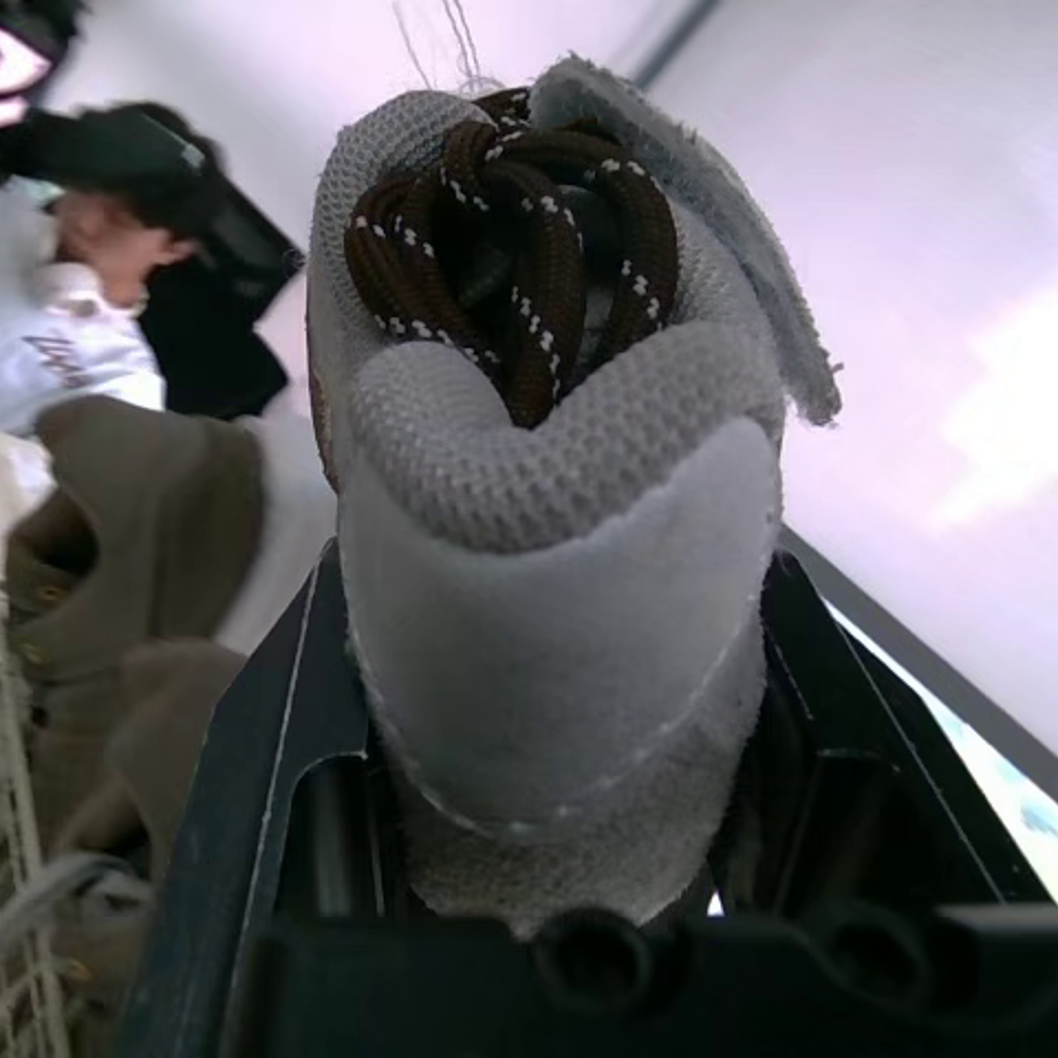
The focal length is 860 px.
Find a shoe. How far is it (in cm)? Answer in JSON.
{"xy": [556, 560], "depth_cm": 5.5}
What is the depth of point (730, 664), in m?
0.065
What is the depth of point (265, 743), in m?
0.064
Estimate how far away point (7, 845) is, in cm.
28.7
